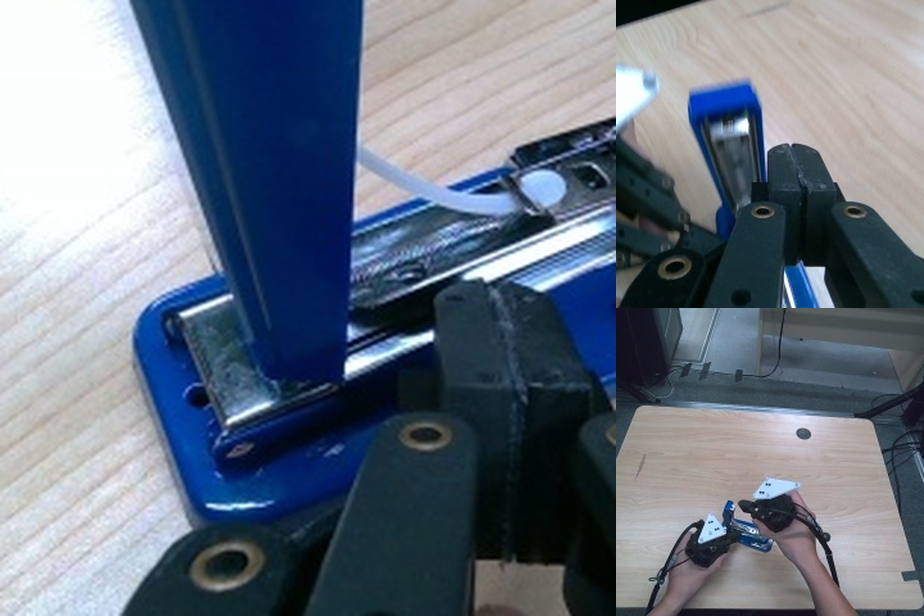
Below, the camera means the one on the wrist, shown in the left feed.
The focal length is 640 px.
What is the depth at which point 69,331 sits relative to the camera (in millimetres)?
133

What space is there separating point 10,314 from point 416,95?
0.365 ft

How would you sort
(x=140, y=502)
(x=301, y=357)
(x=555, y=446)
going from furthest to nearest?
(x=140, y=502)
(x=301, y=357)
(x=555, y=446)

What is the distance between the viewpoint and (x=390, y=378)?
0.096 metres

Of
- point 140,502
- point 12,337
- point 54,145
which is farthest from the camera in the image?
point 54,145

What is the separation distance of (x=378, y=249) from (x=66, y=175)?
92mm

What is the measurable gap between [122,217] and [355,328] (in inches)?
2.98

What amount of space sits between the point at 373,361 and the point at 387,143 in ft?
0.278

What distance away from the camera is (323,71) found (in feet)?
0.172

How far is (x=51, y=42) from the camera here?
191mm

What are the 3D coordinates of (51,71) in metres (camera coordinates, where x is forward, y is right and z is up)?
(0.182, -0.065, 0.061)

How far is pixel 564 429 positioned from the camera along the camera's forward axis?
0.203 ft

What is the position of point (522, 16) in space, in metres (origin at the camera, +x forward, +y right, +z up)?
(0.196, 0.068, 0.093)

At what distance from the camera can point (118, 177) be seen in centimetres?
15.8

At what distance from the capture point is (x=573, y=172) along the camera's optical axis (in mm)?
106

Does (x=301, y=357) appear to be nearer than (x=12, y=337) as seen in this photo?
Yes

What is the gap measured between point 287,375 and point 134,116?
0.101 m

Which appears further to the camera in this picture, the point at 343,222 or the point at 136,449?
the point at 136,449

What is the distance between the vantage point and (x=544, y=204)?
101mm

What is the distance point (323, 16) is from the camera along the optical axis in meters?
0.049

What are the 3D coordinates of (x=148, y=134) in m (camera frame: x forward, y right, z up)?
(0.167, -0.037, 0.042)

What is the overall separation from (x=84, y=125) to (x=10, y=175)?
2.2 centimetres

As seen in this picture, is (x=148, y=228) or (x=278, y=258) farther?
(x=148, y=228)
